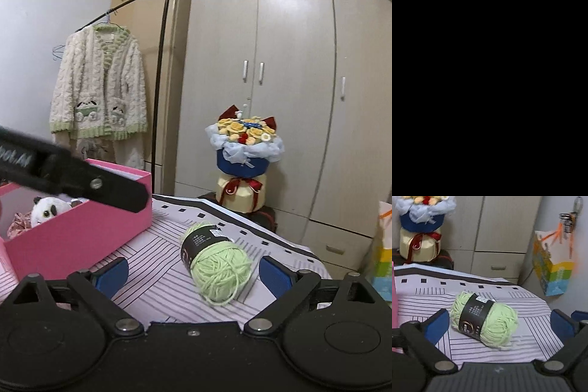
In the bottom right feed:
Distance of the spot at pixel [473, 360] from the lens? (in cm) A rough figure will do. Just the number.
31
Which is the closer of the two, the striped cloth at [496, 351] or the spot at pixel [431, 217]?
striped cloth at [496, 351]
What's the distance from my viewpoint to the spot at pixel [539, 209]? (in cm) A rough figure will do. Just the number.
102
Which is the closer of the two, the spot at pixel [527, 315] or the colourful paper bag at [553, 269]?
spot at pixel [527, 315]
Is the spot at pixel [523, 312] nearer to the camera than the spot at pixel [472, 269], or the other way round?
spot at pixel [523, 312]
What's the straight distance from the colourful paper bag at [553, 269] over to the striped cloth at [496, 351]? (in cm) A rough figure will do. Just the number.
48
